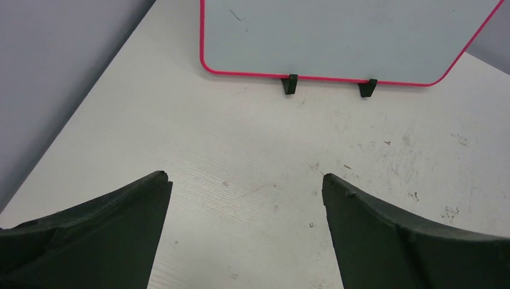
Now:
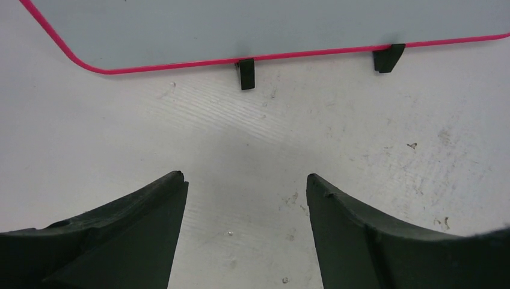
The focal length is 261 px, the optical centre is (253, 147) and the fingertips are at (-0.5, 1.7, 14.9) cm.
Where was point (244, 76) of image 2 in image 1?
[291, 84]
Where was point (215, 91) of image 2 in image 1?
[269, 95]
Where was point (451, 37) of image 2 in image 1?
[401, 80]
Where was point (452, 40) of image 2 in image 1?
[402, 82]
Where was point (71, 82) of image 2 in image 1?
[185, 78]
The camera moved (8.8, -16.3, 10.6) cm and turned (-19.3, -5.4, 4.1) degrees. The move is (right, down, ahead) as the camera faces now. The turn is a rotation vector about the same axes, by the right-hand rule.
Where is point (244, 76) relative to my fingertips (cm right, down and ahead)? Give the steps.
In image 1: (291, 84)
Lens distortion: small
Corrected for the turn = (291, 84) rotated by (19.3, 5.4, -4.1) degrees = (316, -28)
Disparity in y = -28 - 76 = -104 px
Pixels from centre = -28 - 147 = -175 px
Depth = (focal length × move down - pixels from centre × move ahead) / disparity = (261 × (-16.3) - (-175) × 10.6) / (-104) = (-4254.3 - (-1855)) / (-104) = -2399.3 / (-104) = 23.1 cm
Right of the camera = (x - centre x) × depth / focal length = (244 - 253) × 23.1 / 261 = -0.8 cm
Down from the camera = (y - centre y) × depth / focal length = (76 - 147) × 23.1 / 261 = -6.3 cm
Offset = (right, down, depth) - fingertips = (-0.8, -6.3, 23.1) - (-0.5, 1.7, 14.9) = (-0.3, -8.0, 8.2) cm
Between the fingers? no
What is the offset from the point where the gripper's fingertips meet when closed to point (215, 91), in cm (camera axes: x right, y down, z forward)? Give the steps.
In image 1: (269, 95)
Lens distortion: small
Corrected for the turn = (269, 95) rotated by (19.3, 5.4, -4.1) degrees = (290, -11)
Disparity in y = -11 - 91 = -102 px
Pixels from centre = -11 - 147 = -158 px
Depth = (focal length × move down - pixels from centre × move ahead) / disparity = (261 × (-16.3) - (-158) × 10.6) / (-102) = (-4254.3 - (-1674.8)) / (-102) = -2579.5 / (-102) = 25.3 cm
Right of the camera = (x - centre x) × depth / focal length = (215 - 253) × 25.3 / 261 = -3.7 cm
Down from the camera = (y - centre y) × depth / focal length = (91 - 147) × 25.3 / 261 = -5.4 cm
Offset = (right, down, depth) - fingertips = (-3.7, -5.4, 25.3) - (-0.5, 1.7, 14.9) = (-3.2, -7.1, 10.4) cm
Between the fingers? no
